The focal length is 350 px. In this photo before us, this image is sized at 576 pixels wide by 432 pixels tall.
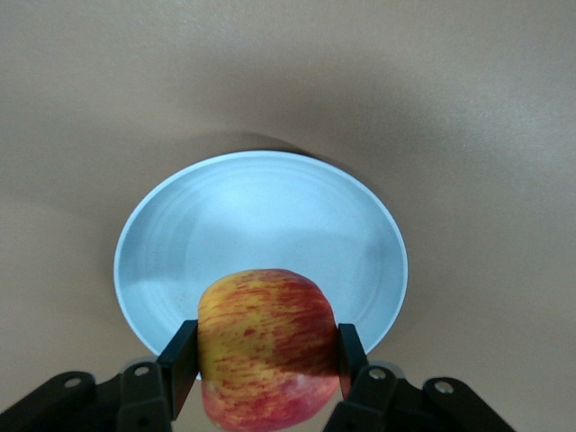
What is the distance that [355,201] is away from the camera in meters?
0.229

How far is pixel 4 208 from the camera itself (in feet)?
0.759

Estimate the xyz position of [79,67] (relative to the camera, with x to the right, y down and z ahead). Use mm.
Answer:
(-120, -87, 197)

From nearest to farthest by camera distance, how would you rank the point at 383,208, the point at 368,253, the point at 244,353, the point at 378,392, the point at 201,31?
the point at 378,392 < the point at 244,353 < the point at 201,31 < the point at 383,208 < the point at 368,253

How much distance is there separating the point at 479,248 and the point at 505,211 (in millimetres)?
33

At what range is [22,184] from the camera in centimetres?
22.5

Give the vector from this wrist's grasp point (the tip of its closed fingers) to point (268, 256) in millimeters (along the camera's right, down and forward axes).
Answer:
(-6, -35, 90)

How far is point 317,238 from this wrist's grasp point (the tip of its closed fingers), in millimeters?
103

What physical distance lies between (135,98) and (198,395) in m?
0.261

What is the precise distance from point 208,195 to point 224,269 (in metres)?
0.060

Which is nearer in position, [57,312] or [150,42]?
[150,42]

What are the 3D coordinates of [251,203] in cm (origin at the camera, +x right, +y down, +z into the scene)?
(-2.6, -1.1, 23.5)

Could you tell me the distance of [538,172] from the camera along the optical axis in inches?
9.43

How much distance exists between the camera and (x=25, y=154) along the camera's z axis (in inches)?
8.53

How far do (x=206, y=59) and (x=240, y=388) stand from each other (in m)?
0.172

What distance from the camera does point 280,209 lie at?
238 millimetres

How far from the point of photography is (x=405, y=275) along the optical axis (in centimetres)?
24.0

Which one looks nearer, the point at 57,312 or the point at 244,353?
the point at 244,353

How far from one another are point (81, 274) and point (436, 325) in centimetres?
28.7

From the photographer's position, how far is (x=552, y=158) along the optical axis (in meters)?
0.236

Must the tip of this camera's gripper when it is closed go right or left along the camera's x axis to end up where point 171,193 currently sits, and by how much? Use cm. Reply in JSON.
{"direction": "left", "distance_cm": 6.4}

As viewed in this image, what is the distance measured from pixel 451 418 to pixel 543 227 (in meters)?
0.225

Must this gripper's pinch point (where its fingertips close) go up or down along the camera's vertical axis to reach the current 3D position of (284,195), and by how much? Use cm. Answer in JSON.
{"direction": "up", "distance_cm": 7.8}

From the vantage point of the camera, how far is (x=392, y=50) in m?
0.201

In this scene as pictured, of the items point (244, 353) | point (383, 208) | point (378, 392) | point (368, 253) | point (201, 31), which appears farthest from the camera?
point (368, 253)

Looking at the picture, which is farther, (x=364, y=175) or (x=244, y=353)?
(x=364, y=175)

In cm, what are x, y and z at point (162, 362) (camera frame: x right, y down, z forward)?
(-4.5, 5.0, 12.2)
